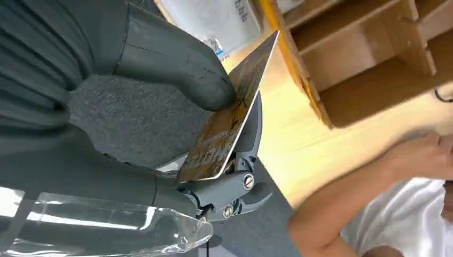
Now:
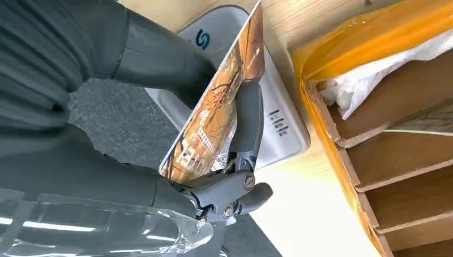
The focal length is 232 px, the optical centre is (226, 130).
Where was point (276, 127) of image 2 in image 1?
[239, 14]
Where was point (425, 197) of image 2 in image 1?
[322, 33]
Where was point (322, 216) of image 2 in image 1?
[278, 104]
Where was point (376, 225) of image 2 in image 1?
[296, 49]
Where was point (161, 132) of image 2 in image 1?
[136, 91]
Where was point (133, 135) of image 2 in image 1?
[108, 96]
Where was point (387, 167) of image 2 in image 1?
[301, 14]
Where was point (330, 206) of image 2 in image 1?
[283, 94]
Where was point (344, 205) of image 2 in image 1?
[293, 93]
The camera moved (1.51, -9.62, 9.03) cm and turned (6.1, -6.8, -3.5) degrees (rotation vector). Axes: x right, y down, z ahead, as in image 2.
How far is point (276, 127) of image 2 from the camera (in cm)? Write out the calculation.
In image 1: (239, 14)
Lens distortion: small
Corrected for the turn = (239, 14) rotated by (-6.1, 6.8, 3.5) degrees = (272, 44)
Disparity in y = 44 - 127 = -83 px
Pixels from centre = 44 - 130 = -86 px
Depth = (focal length * move down - pixels from centre * move ahead) / disparity = (232 * (-9.62) - (-86) * 9.03) / (-83) = (-2231.84 - (-776.58)) / (-83) = -1455.26 / (-83) = 17.5 cm
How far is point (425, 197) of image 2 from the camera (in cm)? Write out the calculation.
In image 1: (322, 33)
Lens distortion: small
Corrected for the turn = (322, 33) rotated by (-6.1, 6.8, 3.5) degrees = (357, 63)
Disparity in y = 63 - 197 = -134 px
Pixels from centre = 63 - 130 = -67 px
Depth = (focal length * move down - pixels from centre * move ahead) / disparity = (232 * (-9.62) - (-67) * 9.03) / (-134) = (-2231.84 - (-605.01)) / (-134) = -1626.83 / (-134) = 12.1 cm
